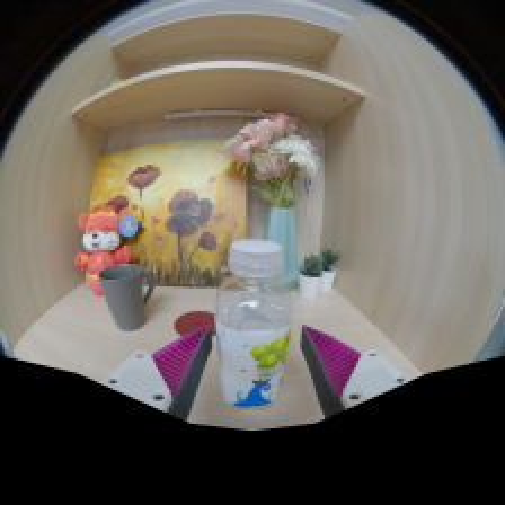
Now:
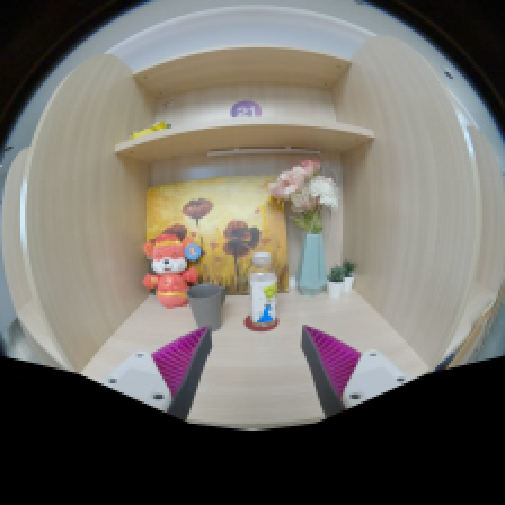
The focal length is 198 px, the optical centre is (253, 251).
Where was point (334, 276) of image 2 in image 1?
[309, 268]
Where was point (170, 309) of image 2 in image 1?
[99, 297]
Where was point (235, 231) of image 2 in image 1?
[182, 203]
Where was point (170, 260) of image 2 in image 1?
[99, 234]
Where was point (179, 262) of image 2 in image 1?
[109, 237]
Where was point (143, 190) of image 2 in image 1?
[94, 159]
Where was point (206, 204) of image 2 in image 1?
[153, 171]
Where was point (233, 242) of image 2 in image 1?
[178, 217]
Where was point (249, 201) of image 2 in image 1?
[203, 168]
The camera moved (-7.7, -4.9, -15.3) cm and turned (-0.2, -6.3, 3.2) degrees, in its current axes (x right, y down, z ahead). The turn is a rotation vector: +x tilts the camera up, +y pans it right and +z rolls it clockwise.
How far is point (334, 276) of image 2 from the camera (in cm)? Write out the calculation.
Match in image 1: (309, 268)
Lens distortion: too large to triangulate
Depth by eye ≈ 58.5 cm
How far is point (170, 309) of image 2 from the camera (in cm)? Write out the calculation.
Match in image 1: (99, 297)
Lens distortion: too large to triangulate
Depth by eye ≈ 56.1 cm
